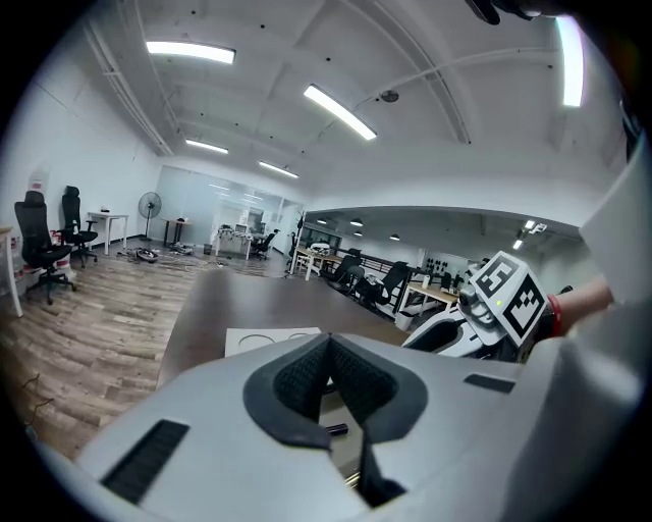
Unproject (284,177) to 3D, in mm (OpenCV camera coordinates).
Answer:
(-1480, -2933, 4975)

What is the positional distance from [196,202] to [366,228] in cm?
583.1

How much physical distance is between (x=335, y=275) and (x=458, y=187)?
8.771 ft

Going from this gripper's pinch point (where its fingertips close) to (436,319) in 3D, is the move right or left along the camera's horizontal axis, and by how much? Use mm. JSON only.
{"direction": "right", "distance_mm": 158}

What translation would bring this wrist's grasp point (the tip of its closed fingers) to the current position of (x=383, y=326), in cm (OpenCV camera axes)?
(24.6, 24.3, 52.0)

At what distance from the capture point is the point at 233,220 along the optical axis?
14.754 feet

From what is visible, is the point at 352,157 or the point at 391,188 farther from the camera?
the point at 352,157

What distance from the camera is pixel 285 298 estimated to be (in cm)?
70.1

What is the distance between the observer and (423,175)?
232.9 centimetres

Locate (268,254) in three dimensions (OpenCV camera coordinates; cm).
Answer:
(-217.6, -22.7, 555.3)

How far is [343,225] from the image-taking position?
222.83 inches

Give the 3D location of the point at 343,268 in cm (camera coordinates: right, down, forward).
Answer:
(35.3, 16.8, 310.0)

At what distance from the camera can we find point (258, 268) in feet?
12.115

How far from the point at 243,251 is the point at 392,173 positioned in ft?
15.717

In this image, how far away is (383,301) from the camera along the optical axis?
233.2 cm

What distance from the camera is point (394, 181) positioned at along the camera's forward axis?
282.1 cm

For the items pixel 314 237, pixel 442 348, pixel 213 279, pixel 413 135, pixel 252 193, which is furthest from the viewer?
pixel 314 237

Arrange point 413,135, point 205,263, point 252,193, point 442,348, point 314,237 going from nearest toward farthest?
1. point 442,348
2. point 413,135
3. point 205,263
4. point 252,193
5. point 314,237

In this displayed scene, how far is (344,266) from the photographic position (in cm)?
313.1

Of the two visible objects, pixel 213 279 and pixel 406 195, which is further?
pixel 406 195

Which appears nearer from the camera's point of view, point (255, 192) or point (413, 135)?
point (413, 135)

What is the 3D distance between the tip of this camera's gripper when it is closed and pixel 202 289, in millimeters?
651

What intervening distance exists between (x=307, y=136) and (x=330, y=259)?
3.165 meters

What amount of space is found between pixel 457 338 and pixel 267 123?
15.416 ft

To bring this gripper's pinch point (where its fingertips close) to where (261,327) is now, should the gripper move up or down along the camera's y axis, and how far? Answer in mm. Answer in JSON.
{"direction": "down", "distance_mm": 152}

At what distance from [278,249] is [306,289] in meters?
5.267

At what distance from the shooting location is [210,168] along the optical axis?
366.9cm
